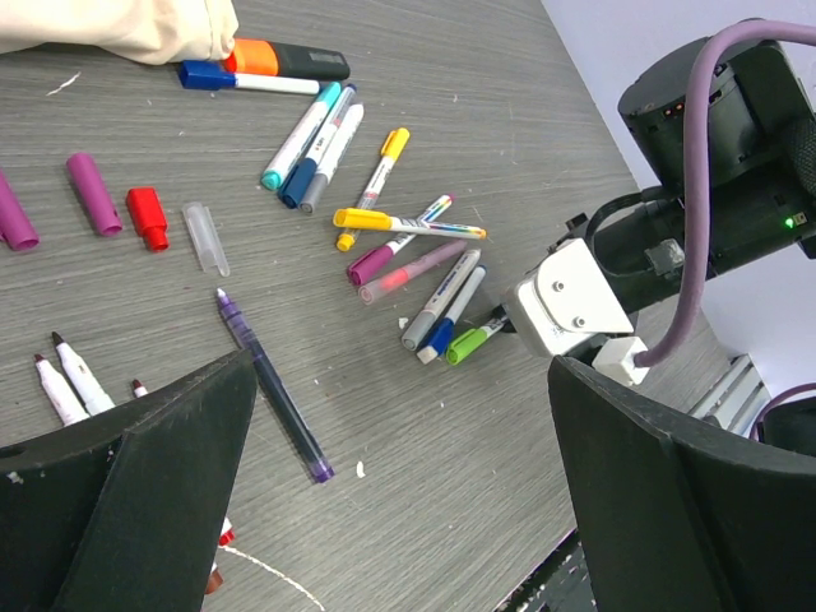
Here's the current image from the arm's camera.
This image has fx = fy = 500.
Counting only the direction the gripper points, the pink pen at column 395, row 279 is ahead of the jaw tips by 15 cm.
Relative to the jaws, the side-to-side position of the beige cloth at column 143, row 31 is 15 cm to the left.
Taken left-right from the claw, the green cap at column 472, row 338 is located 5 cm to the right.
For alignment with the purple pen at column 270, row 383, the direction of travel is left.
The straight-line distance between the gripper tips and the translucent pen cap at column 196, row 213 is 19 cm.
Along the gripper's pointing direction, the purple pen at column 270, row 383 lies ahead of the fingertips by 6 cm.
